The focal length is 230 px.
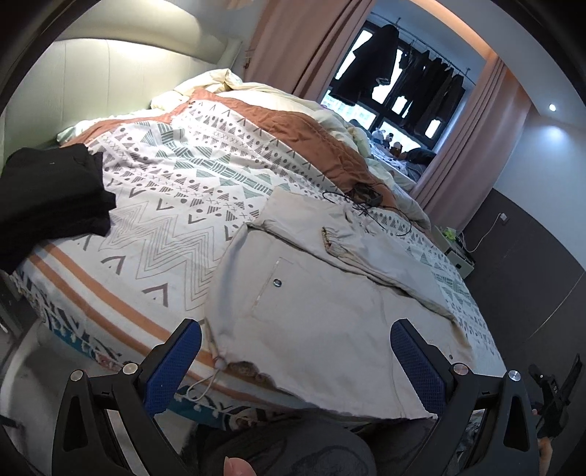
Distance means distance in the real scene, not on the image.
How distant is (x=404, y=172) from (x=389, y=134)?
27.41 inches

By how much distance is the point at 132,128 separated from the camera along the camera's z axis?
1.522 ft

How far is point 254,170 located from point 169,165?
0.308m

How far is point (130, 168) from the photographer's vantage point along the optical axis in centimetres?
45.2

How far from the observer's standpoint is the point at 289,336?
0.968 feet

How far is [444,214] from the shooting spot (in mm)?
1786

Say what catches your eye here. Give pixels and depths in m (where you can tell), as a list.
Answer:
- white drawcord (205, 385): 0.213 m
- beige jacket (322, 322): 0.345 m
- small metal snap (277, 282): 0.371 m
- bed (110, 304): 0.201 m
- black cable (365, 208)
- orange-brown quilt (311, 136): 0.882 m

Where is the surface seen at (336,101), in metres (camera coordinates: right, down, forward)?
(0.487, -1.774, 2.171)

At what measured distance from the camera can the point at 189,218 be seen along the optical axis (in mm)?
410

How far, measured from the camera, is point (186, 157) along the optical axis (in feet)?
2.117

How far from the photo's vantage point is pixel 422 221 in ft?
4.454

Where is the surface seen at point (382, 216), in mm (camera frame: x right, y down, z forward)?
(394, -169, 960)

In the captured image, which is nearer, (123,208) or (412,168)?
(123,208)

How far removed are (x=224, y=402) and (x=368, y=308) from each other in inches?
12.69

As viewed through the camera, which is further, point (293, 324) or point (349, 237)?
point (349, 237)

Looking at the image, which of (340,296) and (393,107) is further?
(393,107)

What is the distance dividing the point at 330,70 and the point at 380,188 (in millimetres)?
1070

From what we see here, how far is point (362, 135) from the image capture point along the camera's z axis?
108.8 centimetres
